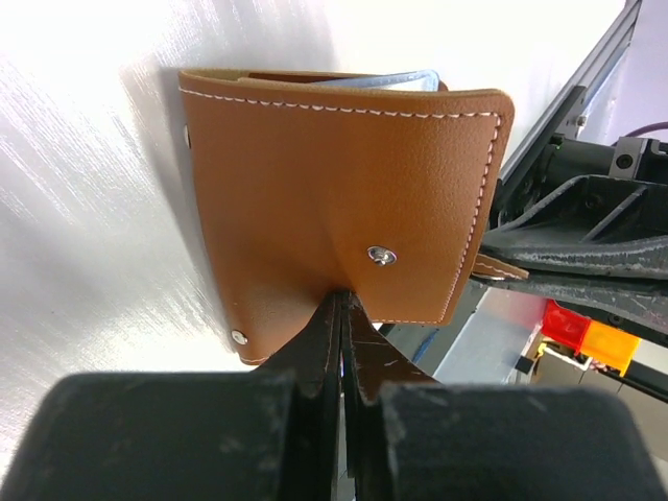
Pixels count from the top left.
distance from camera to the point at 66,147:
91 mm
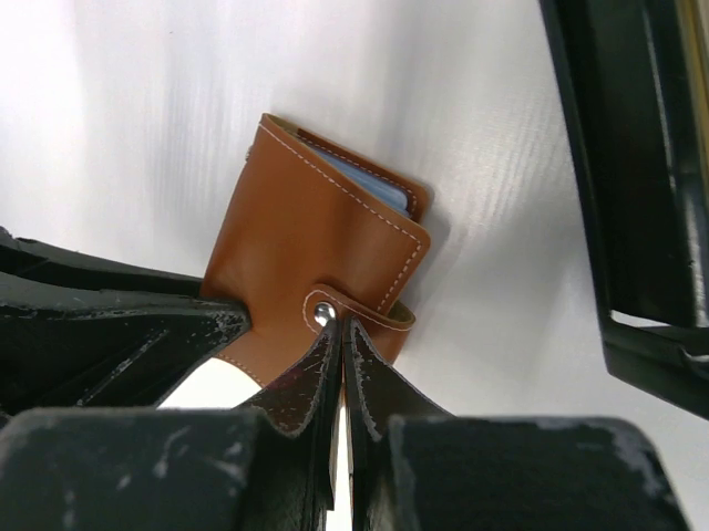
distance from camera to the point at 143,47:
198 mm
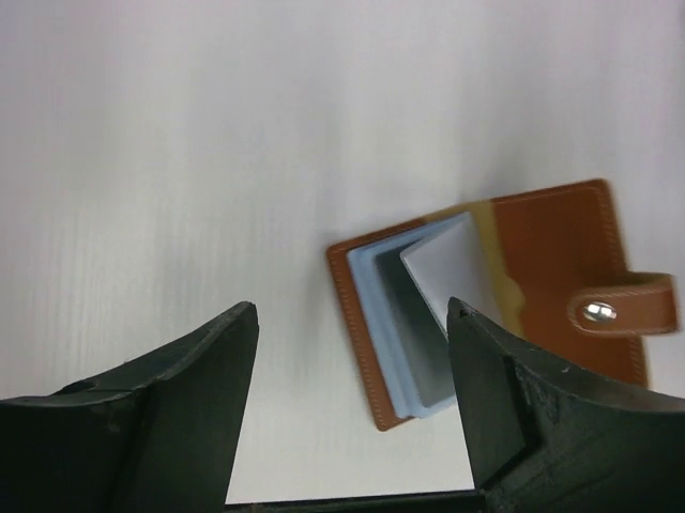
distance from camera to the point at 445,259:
223 mm
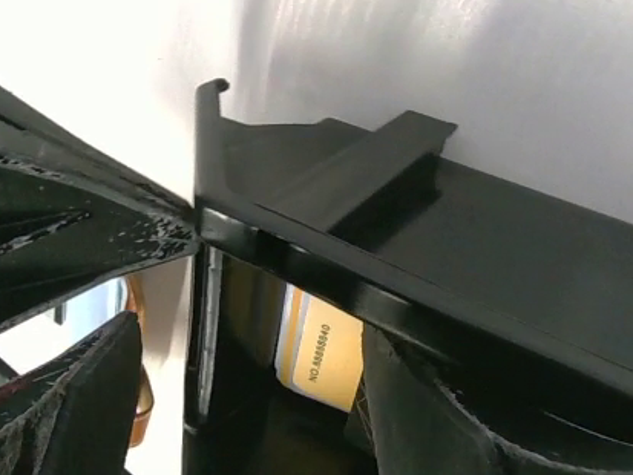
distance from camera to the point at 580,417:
93 mm
